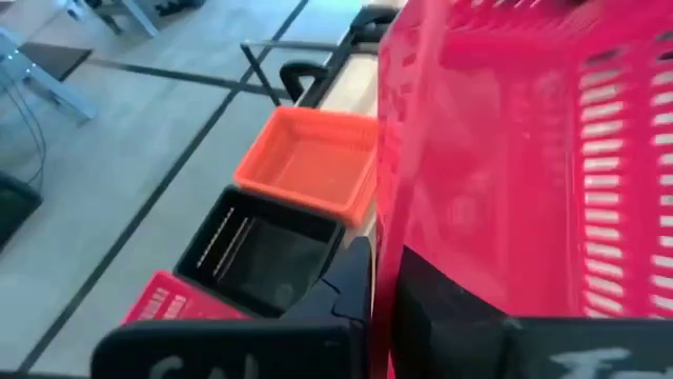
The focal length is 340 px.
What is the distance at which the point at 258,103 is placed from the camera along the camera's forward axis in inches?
80.77

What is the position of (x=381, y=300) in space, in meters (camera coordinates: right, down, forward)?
(0.010, 0.025, 0.079)

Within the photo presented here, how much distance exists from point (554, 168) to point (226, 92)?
2306mm

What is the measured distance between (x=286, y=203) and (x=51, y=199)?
8.747 feet

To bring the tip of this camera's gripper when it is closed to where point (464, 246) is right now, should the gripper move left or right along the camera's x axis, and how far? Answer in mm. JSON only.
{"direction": "right", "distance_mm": 57}

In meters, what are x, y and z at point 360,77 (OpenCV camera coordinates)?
(0.033, -0.188, 0.555)

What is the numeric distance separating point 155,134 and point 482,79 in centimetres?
247.6

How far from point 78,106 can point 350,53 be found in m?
2.840

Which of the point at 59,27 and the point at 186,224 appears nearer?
the point at 186,224

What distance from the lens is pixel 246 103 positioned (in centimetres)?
209.3

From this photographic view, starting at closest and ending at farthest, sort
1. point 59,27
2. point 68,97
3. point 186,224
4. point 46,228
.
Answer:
point 186,224 → point 46,228 → point 68,97 → point 59,27

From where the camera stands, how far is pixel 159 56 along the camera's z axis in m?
2.828

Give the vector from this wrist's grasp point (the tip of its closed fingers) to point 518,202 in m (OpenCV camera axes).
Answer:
(0.091, -0.014, 0.082)

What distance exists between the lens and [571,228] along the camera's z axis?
0.194m

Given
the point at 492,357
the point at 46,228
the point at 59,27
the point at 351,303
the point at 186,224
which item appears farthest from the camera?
the point at 59,27

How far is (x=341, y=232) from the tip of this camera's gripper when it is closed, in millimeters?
252

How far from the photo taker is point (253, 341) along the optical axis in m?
0.035

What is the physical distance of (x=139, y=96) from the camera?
2.595 m

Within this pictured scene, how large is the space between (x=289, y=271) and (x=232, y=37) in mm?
2655

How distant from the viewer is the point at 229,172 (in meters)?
1.828

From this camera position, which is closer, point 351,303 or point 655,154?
point 351,303

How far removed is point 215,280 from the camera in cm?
38.2

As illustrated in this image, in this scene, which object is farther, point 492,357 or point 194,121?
point 194,121

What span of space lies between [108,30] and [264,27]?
2145 mm

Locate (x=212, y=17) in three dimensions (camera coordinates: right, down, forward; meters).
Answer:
(-1.084, -1.498, 2.888)

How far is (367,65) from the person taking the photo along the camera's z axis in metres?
0.564

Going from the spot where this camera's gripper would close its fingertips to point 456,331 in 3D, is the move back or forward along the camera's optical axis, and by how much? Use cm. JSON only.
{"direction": "back", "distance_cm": 6.1}
